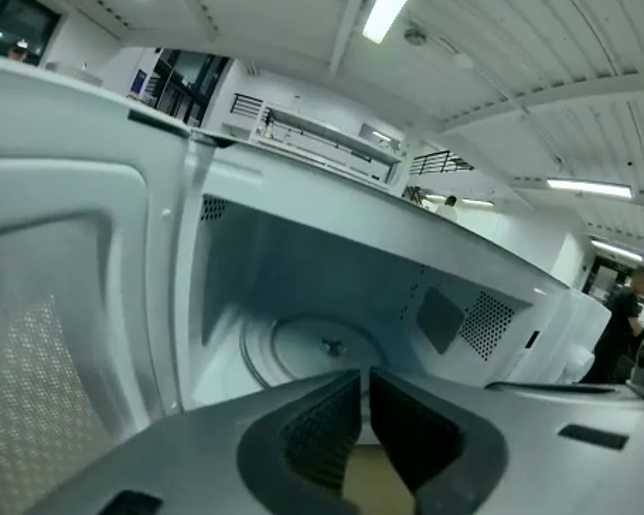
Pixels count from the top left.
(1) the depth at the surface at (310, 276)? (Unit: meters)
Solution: 0.385 m
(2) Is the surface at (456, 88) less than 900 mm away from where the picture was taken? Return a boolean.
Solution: false
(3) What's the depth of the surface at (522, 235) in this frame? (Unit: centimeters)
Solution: 360.2 cm
